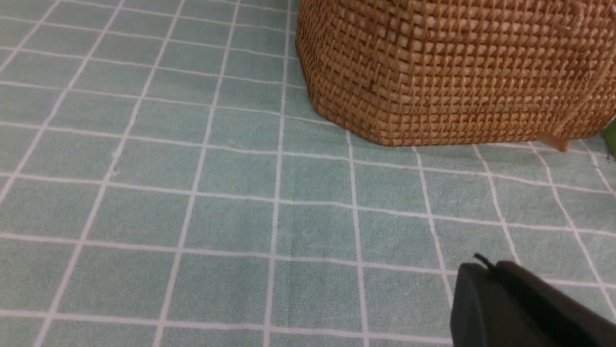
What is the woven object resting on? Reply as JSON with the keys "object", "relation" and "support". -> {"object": "brown woven basket", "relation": "on", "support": "green surface with white grid lines"}
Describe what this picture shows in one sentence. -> A brown woven basket sits on a green surface with a white grid pattern, with part of a dark gripper showing at the lower right.
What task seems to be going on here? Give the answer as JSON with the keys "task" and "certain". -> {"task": "possibly moving the gripper near the basket to pick something up or put something in it", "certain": false}
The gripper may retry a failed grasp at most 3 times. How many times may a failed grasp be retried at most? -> A failed grasp may be retried at most 3 times.
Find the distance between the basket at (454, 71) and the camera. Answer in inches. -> Approximately 11.0 inches.
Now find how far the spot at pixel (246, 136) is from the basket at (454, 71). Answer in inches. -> It's about 5.4 inches.
